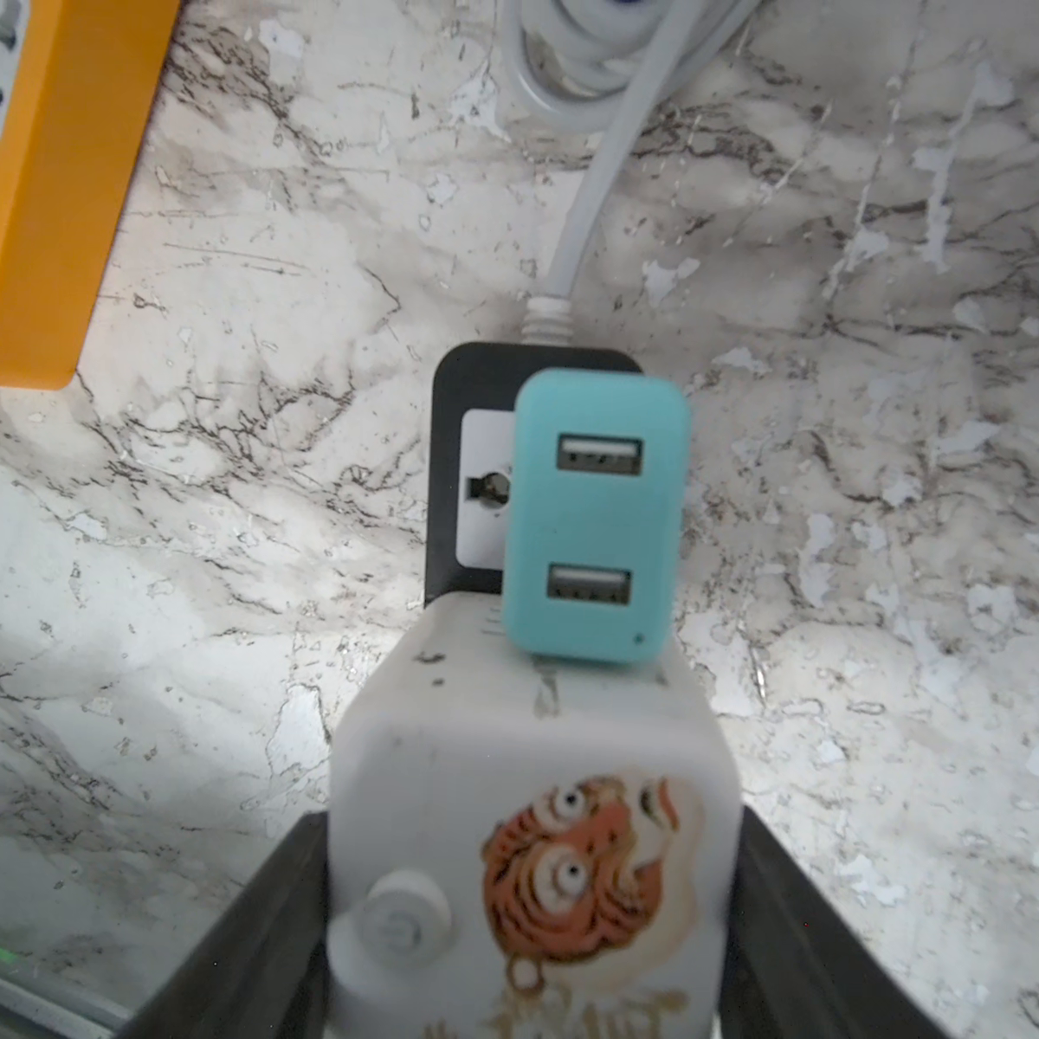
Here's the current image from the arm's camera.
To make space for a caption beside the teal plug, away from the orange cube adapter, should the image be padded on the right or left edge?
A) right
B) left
A
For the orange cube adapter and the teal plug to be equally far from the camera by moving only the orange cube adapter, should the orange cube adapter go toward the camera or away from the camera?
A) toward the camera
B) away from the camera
A
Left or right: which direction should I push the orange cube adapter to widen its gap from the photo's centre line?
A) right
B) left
B
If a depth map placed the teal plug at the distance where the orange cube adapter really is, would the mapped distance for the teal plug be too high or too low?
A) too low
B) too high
B
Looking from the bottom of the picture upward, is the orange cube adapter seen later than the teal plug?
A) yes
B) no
A
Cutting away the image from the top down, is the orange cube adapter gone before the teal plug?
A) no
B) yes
B
